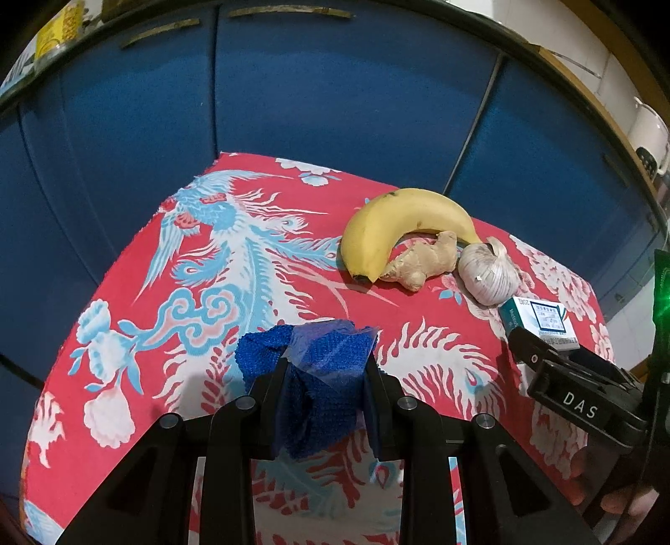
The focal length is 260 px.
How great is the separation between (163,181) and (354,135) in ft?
1.13

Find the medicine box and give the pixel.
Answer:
(539, 320)

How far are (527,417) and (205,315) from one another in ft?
0.75

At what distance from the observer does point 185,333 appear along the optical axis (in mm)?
133

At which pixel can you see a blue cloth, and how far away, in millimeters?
[310,360], 98 millimeters

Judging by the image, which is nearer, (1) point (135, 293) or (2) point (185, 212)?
(1) point (135, 293)

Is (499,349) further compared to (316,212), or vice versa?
(316,212)

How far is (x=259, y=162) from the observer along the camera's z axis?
0.862ft

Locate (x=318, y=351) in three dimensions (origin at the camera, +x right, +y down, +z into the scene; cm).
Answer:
(-0.4, 2.6, 10.2)

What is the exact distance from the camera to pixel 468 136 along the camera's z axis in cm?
29.8

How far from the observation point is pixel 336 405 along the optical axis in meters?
0.09

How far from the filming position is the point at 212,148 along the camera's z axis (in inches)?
13.27

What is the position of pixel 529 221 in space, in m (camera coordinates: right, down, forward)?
(0.401, -0.131, 0.392)

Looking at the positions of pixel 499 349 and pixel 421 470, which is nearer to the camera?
pixel 421 470

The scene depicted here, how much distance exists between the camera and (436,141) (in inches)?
12.33

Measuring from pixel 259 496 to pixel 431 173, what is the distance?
17.02 inches

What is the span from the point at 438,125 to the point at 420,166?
7.5 centimetres

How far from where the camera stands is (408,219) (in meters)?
0.19

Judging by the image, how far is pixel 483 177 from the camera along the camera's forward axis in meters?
0.34
